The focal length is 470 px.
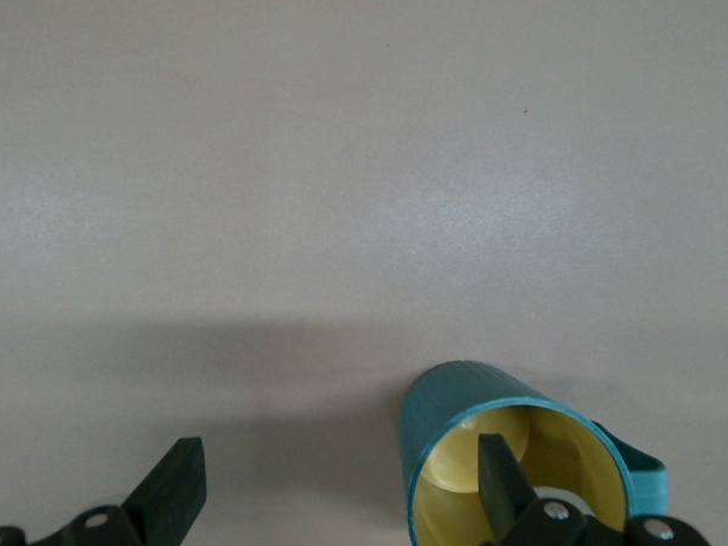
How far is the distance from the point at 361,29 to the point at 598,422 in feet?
0.840

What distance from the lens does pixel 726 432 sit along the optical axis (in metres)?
0.252

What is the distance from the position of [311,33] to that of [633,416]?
0.280 m

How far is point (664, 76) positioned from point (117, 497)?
1.265 ft

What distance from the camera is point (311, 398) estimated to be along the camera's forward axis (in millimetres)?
258

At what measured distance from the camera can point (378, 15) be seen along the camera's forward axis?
260mm

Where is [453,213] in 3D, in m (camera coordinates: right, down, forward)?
(0.049, -0.033, 0.257)

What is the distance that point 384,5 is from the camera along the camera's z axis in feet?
0.852

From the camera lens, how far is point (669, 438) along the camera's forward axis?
0.830ft

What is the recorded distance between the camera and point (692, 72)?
255mm

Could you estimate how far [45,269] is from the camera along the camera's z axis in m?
0.262

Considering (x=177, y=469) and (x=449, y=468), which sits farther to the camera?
(x=449, y=468)

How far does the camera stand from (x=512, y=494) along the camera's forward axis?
0.373ft

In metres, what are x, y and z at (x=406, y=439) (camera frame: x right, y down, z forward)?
(0.019, 0.074, 0.206)

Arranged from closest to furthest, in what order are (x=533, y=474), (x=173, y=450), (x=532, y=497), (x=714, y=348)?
(x=532, y=497)
(x=173, y=450)
(x=533, y=474)
(x=714, y=348)

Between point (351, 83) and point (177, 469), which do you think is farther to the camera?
point (351, 83)

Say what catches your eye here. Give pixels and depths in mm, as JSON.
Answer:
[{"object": "small dark teal ribbed cup", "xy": [466, 391], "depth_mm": 196}]

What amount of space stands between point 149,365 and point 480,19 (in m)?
0.267
